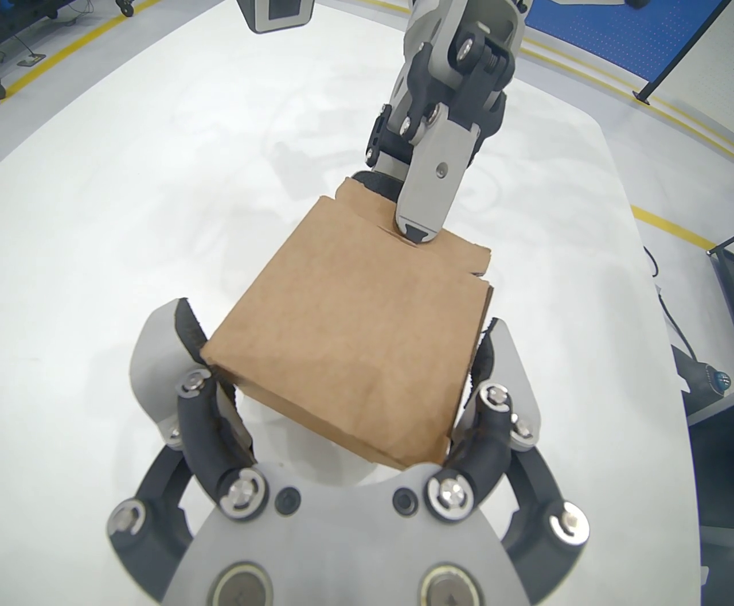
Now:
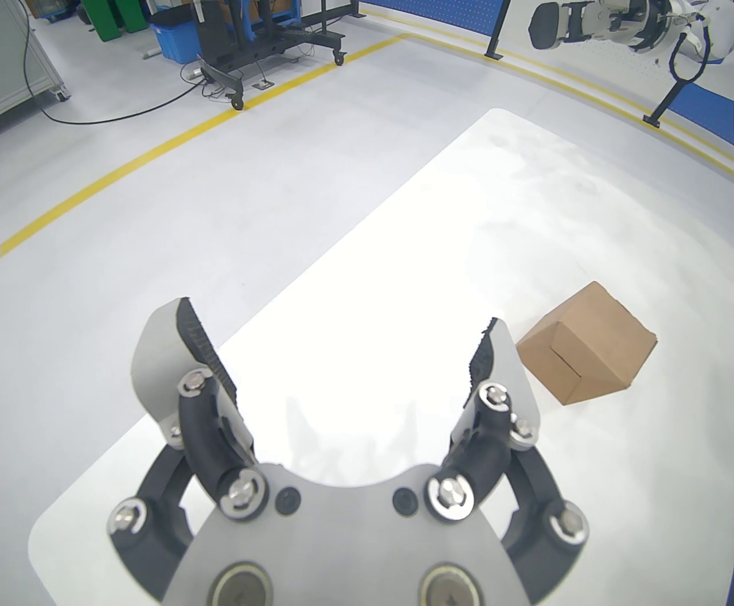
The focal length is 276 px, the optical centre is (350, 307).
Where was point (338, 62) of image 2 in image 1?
[127, 12]
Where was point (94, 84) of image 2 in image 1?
out of view
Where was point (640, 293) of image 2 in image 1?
[478, 198]
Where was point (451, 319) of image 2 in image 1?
[112, 357]
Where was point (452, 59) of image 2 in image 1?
out of view
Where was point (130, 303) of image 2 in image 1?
out of view
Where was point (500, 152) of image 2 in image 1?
[250, 38]
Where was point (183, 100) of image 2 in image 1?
out of view
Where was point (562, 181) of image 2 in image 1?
[349, 63]
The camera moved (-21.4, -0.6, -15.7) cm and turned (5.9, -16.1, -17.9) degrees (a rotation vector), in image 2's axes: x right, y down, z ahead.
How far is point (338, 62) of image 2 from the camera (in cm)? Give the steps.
Match in image 1: (127, 12)
Lens distortion: too large to triangulate
Depth by eye ≈ 205.0 cm
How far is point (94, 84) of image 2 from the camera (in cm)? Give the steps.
Match in image 1: out of view, so can't triangulate
Depth by eye ≈ 190.4 cm
